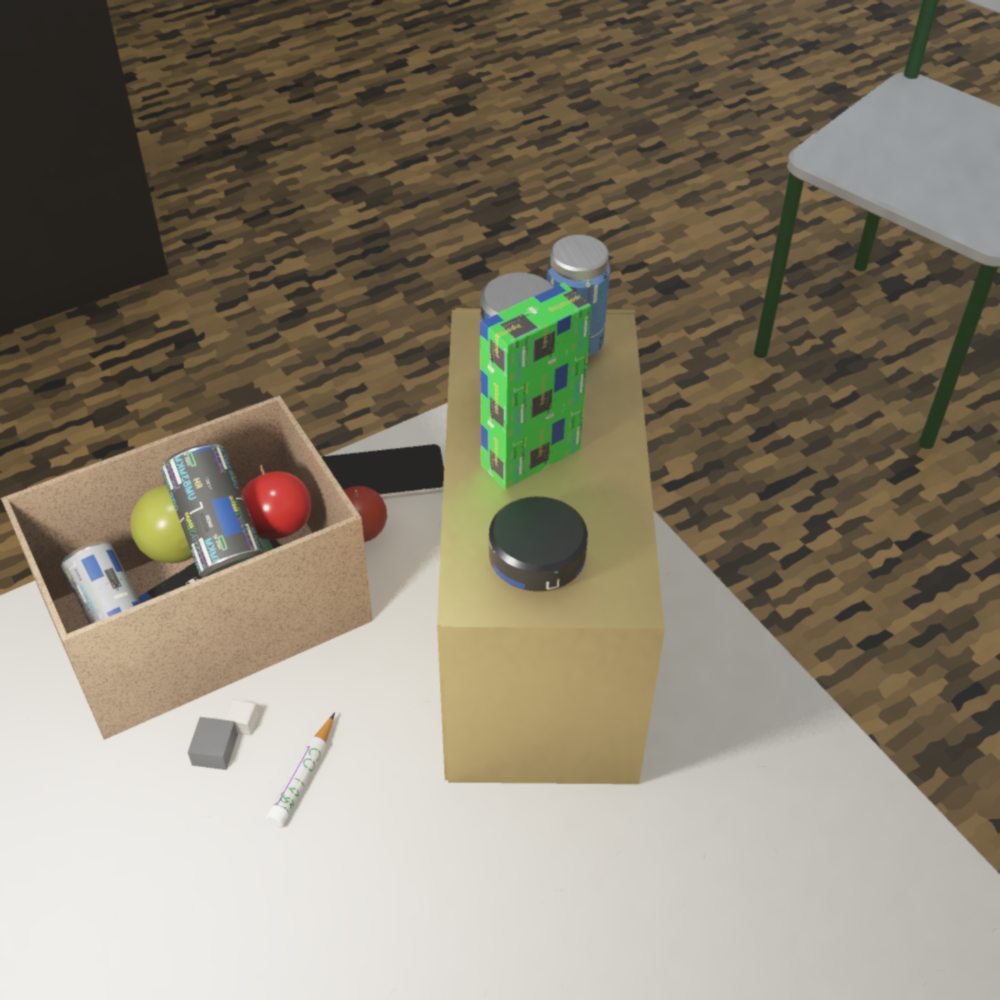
**Between the can @ <537, 543> and the cube @ <243, 716>, which is nearer the lens?
A) the cube B) the can**
B) the can

**Of the point at <727, 175> and the marker @ <299, 775>, which lies nearer to the camera?
A) the marker @ <299, 775> B) the point at <727, 175>**
A) the marker @ <299, 775>

**Which object lies further away from the lens, the box @ <533, 383> or the point at <254, 483>?
A) the point at <254, 483> B) the box @ <533, 383>**
A) the point at <254, 483>

